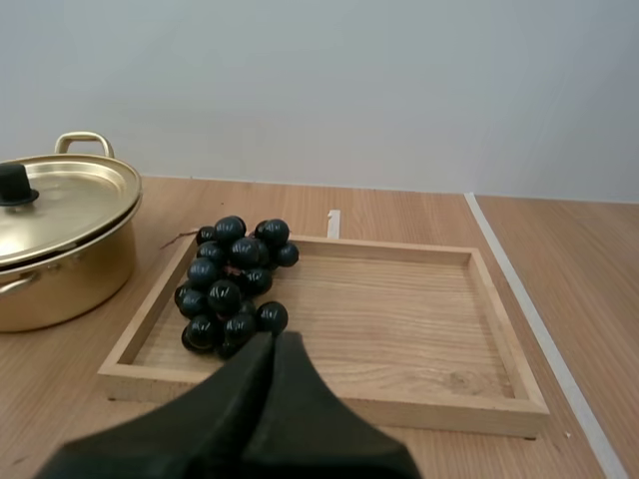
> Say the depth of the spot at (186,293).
25.5 cm
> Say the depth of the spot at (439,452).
21.9 cm
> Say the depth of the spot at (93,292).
29.2 cm
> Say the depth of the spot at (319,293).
31.5 cm
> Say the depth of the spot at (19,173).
27.6 cm
